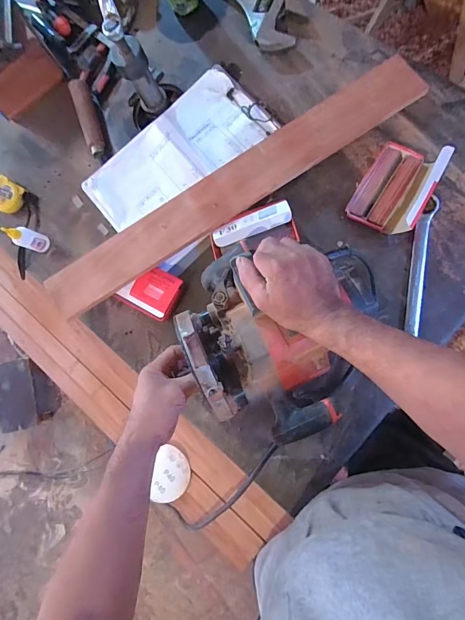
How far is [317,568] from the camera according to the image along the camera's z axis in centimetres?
29.3

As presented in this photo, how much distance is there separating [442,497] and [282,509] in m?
0.237

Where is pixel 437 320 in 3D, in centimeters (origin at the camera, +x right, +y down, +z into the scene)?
(30.3, 1.6, 51.4)

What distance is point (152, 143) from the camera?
596 mm

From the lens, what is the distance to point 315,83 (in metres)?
0.575

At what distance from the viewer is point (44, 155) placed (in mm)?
669

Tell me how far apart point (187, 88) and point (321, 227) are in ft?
1.132

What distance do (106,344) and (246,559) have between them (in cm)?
42.7

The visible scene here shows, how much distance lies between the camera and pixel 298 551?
1.079 feet

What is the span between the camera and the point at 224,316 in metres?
0.478

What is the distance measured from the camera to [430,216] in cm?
52.2

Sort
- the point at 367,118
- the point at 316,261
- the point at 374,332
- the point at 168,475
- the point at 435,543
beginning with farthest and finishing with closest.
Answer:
the point at 168,475 > the point at 367,118 > the point at 316,261 > the point at 374,332 > the point at 435,543

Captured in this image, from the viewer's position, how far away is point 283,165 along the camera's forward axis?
0.547 m

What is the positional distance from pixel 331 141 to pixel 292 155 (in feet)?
0.203

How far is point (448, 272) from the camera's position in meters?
0.518

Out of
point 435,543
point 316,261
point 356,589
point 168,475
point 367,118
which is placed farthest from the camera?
point 168,475

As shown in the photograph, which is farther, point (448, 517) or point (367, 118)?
point (367, 118)

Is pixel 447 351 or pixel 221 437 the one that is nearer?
pixel 447 351

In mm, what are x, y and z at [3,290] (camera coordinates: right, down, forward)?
(-449, -39, 680)

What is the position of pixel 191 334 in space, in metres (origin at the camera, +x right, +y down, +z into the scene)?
(-0.052, 0.030, 0.432)

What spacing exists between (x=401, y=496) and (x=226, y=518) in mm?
306

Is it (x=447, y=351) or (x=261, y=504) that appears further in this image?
(x=261, y=504)

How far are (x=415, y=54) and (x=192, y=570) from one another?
2067 mm
